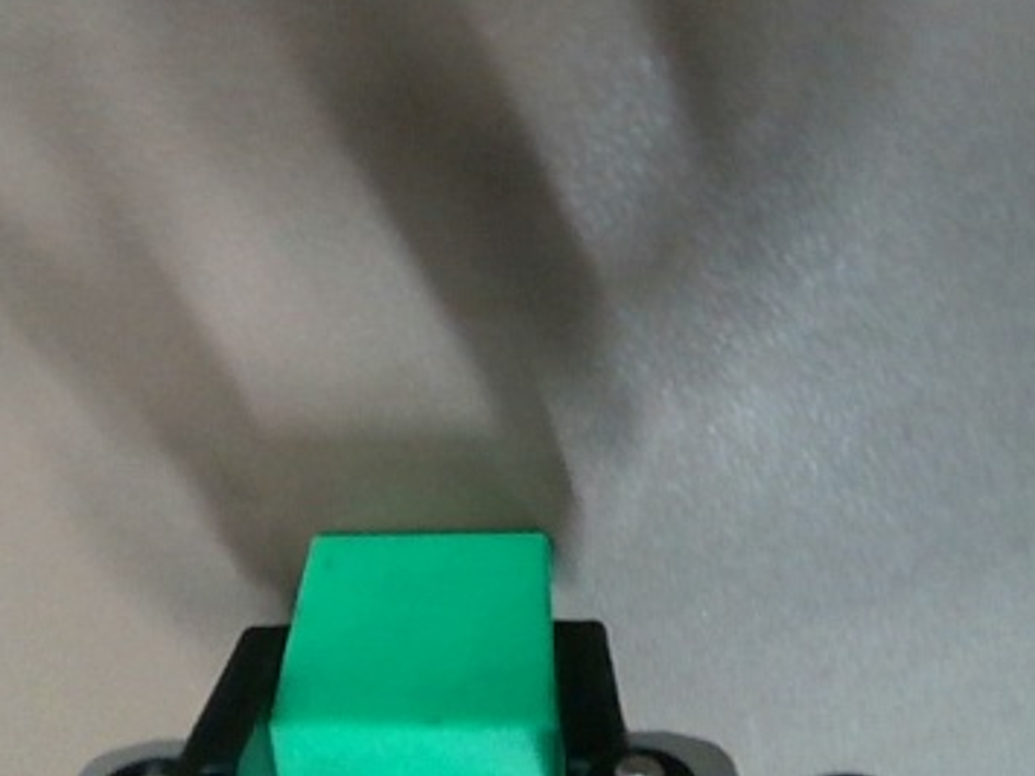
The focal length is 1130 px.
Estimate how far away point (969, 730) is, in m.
0.184
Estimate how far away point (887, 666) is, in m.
0.176
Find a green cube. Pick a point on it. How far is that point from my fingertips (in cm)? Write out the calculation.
Where the fingertips would meet: at (422, 681), depth ≈ 16.4 cm
Green cube: at (415, 730), depth ≈ 13.5 cm
Forward = object depth - fingertip depth = 13.5 - 16.4 = -2.9 cm
Right of the fingertips ≈ 0.1 cm
Down from the fingertips ≈ -0.4 cm
Straight-line distance = √(forward² + right² + down²) = √((-2.9)² + 0.1² + (-0.4)²) = 2.9 cm
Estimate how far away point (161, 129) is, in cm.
13.2
